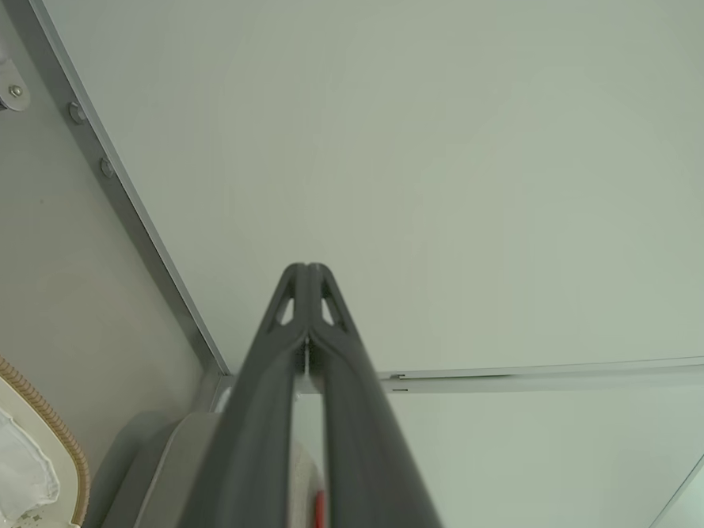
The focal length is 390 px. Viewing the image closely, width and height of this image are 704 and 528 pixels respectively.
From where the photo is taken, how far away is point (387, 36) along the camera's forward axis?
48.1 cm

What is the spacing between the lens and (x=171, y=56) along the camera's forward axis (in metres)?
0.493

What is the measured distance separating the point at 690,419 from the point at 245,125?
3.599ft

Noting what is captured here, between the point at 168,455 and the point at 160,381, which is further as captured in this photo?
the point at 160,381

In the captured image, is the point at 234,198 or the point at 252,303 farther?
the point at 252,303

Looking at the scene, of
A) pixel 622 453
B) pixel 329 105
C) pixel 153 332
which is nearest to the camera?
pixel 329 105

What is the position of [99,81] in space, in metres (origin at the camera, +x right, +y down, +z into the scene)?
(-0.371, -0.272, 0.512)

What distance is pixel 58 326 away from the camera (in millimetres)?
529

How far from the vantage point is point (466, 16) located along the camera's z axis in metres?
0.462

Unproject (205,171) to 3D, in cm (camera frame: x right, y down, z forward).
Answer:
(-23.6, -15.3, 59.9)

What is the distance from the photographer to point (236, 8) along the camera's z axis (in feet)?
1.509

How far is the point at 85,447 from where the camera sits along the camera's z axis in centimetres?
55.9

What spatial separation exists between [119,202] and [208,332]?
1.108 feet

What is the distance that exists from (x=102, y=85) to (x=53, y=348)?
402 mm

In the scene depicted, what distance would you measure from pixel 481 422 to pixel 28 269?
0.974 m

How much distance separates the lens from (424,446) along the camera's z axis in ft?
3.439

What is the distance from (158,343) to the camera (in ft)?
2.541

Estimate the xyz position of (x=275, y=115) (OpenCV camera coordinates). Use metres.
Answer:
(-0.108, -0.216, 0.544)

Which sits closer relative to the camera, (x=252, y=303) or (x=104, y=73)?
(x=104, y=73)

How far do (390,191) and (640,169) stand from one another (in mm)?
335

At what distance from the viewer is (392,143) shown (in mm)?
567

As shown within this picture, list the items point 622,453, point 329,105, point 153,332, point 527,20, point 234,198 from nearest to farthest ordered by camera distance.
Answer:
point 527,20
point 329,105
point 234,198
point 153,332
point 622,453

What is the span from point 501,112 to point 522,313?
0.389 m
